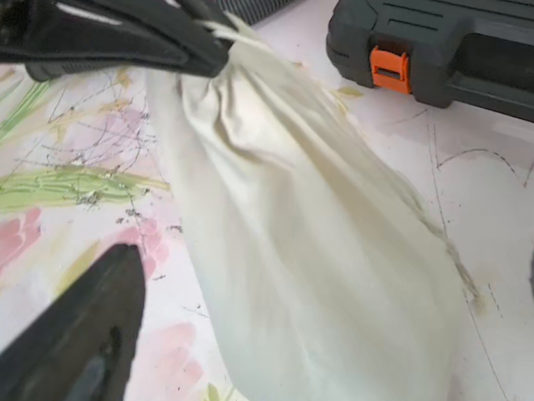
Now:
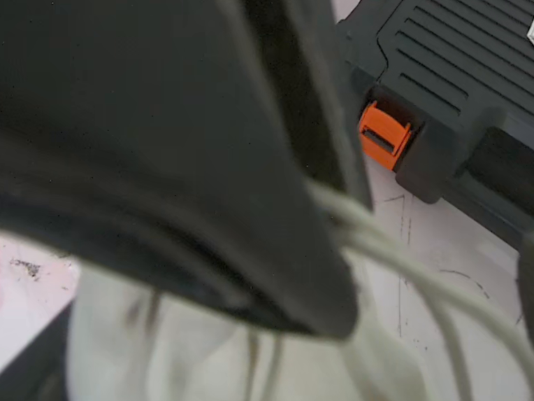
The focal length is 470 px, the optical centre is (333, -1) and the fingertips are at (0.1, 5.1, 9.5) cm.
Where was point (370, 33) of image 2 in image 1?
out of view
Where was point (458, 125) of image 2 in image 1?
[437, 41]
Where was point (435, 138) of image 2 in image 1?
[423, 56]
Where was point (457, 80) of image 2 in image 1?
[434, 9]
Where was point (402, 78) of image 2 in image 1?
[391, 22]
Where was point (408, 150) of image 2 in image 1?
[410, 72]
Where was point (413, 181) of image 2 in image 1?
[427, 95]
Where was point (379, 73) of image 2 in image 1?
[372, 24]
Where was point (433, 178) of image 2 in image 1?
[438, 87]
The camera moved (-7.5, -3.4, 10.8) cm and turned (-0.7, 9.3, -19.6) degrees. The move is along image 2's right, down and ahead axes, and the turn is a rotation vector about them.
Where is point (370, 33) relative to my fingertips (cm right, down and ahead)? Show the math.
Same point in image 1: out of view, so can't triangulate
Depth ≈ 36.1 cm
Right of the camera ≈ 2.8 cm
Down from the camera ≈ 2.4 cm
Offset = (right, down, depth) − fingertips = (2.8, 2.4, 36.1) − (0.1, 5.1, 9.5) = (2.7, -2.7, 26.6) cm
Would the fingertips close on that exact spot? no
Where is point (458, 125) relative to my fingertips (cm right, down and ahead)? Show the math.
Same point in image 1: (437, 41)
Lens distortion: small
With the camera's turn undone = (437, 41) rotated by (0.7, -9.3, 19.6) degrees = (342, 54)
Shift in x = 342 − 458 = -116 px
Pixels from centre = 342 − 333 = 9 px
Depth = (focal length × move right − pixels from centre × move ahead) / shift = (470 × (-7.5) − 9 × 10.8) / (-116) = (-3525 − 97.2) / (-116) = -3622.2 / (-116) = 31.2 cm
Right of the camera ≈ 8.3 cm
Down from the camera ≈ 7.8 cm
Offset = (right, down, depth) − fingertips = (8.3, 7.8, 31.2) − (0.1, 5.1, 9.5) = (8.2, 2.7, 21.7) cm
Would the fingertips close on that exact spot? no
